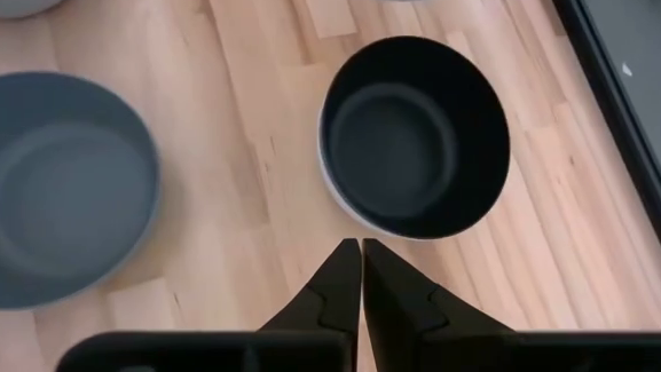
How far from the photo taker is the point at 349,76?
1.006 feet

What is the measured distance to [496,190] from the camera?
0.948 ft

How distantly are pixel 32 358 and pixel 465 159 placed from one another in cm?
37.1

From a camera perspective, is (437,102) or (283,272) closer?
(283,272)

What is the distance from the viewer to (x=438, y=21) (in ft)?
1.343

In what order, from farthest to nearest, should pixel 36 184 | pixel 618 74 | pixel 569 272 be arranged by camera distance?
pixel 618 74, pixel 569 272, pixel 36 184

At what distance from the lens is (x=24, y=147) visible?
0.952ft

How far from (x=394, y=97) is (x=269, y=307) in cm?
21.5

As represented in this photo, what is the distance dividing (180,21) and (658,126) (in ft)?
6.865

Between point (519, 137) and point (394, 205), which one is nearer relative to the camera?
point (394, 205)

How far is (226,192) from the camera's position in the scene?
31.9 centimetres

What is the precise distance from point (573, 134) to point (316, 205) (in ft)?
0.983

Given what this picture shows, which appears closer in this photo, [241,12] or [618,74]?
[241,12]

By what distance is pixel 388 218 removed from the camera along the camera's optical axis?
12.65 inches

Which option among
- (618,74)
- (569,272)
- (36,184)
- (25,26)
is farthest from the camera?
(618,74)

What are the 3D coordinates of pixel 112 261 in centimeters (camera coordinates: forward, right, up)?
(28.0, -16.5, -5.7)

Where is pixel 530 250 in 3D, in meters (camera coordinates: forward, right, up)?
(0.362, 0.196, -0.063)

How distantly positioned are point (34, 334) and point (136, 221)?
10.4cm

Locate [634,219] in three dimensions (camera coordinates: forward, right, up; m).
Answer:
(0.397, 0.327, -0.036)

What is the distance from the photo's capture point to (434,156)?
1.140 ft

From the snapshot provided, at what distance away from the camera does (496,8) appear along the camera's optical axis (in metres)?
0.431

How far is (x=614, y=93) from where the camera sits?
16.16 inches

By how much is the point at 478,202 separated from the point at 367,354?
155mm
